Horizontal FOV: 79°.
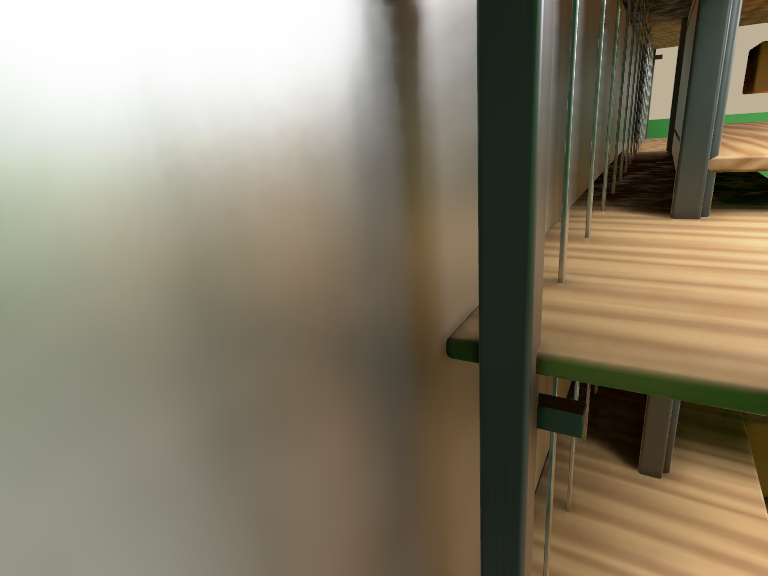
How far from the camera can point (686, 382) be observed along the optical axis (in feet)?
0.91

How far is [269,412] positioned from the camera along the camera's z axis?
18.8 centimetres

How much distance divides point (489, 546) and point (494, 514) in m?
0.03

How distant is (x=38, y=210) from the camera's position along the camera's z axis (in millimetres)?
110

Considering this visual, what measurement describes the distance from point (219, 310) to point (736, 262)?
51.3cm

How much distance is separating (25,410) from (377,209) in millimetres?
174

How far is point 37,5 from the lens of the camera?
106 millimetres

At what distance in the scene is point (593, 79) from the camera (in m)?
0.93

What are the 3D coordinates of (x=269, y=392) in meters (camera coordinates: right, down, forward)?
(-0.046, 0.042, 0.187)

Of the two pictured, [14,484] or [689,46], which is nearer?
[14,484]

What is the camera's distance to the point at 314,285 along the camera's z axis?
0.21 m

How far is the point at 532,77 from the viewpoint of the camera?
24.9 centimetres

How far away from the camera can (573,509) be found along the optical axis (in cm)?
75.0

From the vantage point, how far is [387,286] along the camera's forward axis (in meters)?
0.27

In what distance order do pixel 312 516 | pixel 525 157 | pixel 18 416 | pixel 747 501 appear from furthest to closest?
pixel 747 501, pixel 525 157, pixel 312 516, pixel 18 416

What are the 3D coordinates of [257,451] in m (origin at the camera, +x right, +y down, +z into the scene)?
(-0.050, 0.065, 0.185)

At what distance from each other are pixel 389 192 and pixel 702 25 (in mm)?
587

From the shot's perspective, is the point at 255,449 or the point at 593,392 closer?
the point at 255,449

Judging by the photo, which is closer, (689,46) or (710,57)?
(710,57)

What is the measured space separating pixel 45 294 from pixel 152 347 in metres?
0.03

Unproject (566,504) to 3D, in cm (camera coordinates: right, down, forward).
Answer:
(29.9, 35.5, 76.1)

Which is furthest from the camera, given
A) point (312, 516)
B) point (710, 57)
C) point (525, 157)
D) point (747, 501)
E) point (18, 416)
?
point (747, 501)

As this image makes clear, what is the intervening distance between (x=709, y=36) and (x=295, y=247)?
667 millimetres
